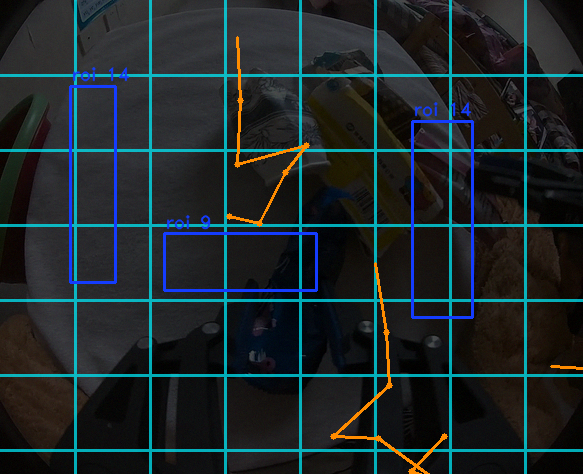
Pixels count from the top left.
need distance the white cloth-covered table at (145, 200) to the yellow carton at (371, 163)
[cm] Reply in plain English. Going straight from the white cloth-covered table at (145, 200) to the yellow carton at (371, 163) covers 14.8 centimeters.
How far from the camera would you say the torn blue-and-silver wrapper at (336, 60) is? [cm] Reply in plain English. From the lens, the torn blue-and-silver wrapper at (336, 60) is about 16.1 centimeters away.
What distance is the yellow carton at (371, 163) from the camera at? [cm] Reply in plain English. The camera is separated from the yellow carton at (371, 163) by 12.9 centimeters.
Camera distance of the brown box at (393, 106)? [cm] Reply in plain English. The brown box at (393, 106) is at a depth of 13.4 centimeters.
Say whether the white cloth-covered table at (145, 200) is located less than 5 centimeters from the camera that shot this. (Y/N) N
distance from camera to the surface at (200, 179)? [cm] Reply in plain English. The depth at the surface at (200, 179) is 13.9 centimeters.
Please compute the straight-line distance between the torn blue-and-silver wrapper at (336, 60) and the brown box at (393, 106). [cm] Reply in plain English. The direct distance between the torn blue-and-silver wrapper at (336, 60) and the brown box at (393, 106) works out to 7.9 centimeters.
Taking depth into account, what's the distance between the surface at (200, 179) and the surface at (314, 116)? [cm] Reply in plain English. The estimated distance from the surface at (314, 116) to the surface at (200, 179) is 8.8 centimeters.
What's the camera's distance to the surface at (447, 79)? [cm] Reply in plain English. The depth at the surface at (447, 79) is 35.3 centimeters.
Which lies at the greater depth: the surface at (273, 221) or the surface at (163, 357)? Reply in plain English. Of the surface at (273, 221) and the surface at (163, 357), the one sitting further away is the surface at (273, 221).
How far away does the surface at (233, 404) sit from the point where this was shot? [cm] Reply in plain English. The surface at (233, 404) lies at roughly 10.7 centimeters from the camera.
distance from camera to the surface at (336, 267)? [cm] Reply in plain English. In this image, the depth of the surface at (336, 267) is roughly 11.6 centimeters.
